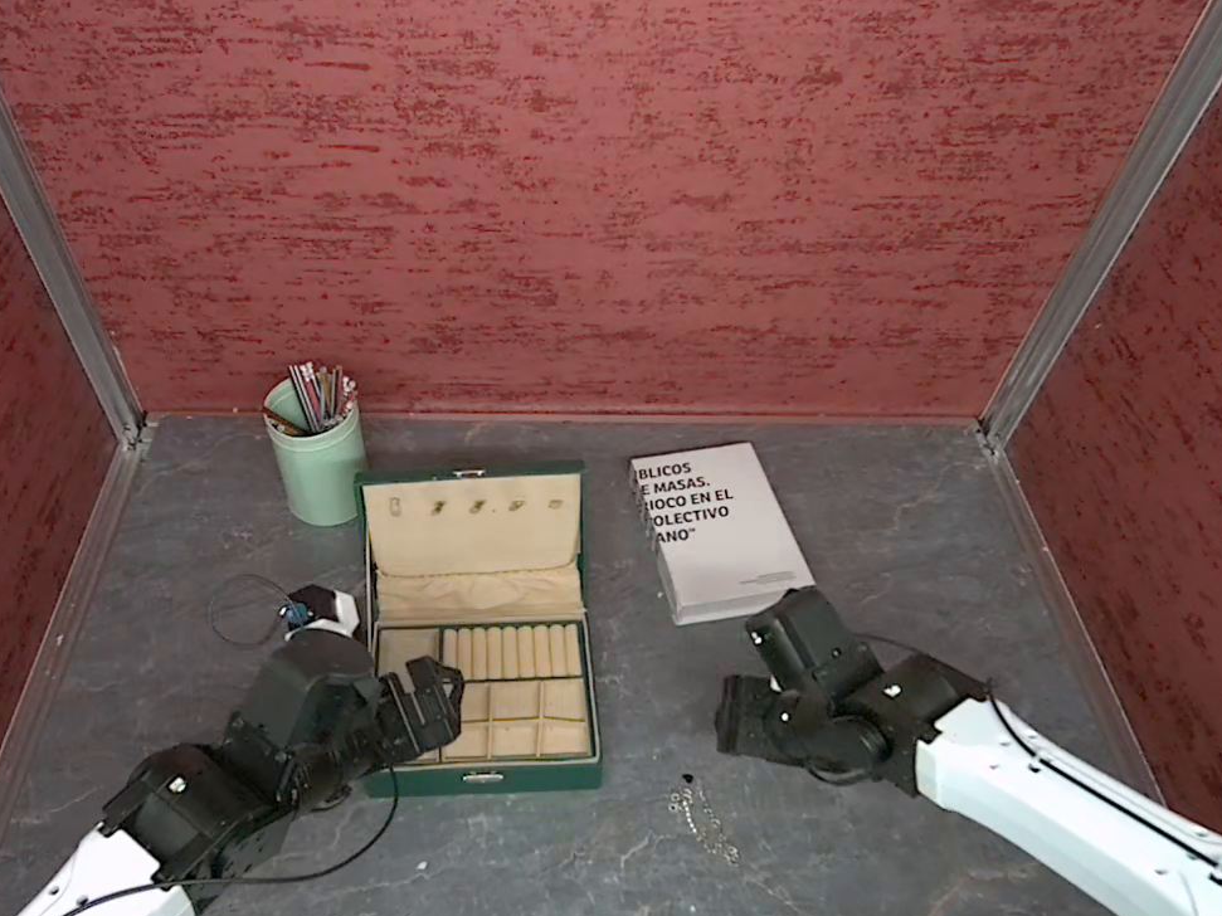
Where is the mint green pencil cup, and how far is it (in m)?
(322, 471), 1.035 m
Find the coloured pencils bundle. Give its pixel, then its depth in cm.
(324, 395), 106.1 cm
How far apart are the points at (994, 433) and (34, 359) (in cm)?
123.4
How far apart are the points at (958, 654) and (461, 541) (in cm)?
56.5
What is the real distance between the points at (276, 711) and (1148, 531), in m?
0.934
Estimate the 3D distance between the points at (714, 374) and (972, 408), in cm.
37.3
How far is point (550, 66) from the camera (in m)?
0.890
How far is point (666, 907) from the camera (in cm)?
83.9
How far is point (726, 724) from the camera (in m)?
0.773
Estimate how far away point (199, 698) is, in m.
0.973
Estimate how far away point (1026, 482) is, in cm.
121.9
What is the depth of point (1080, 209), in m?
1.027
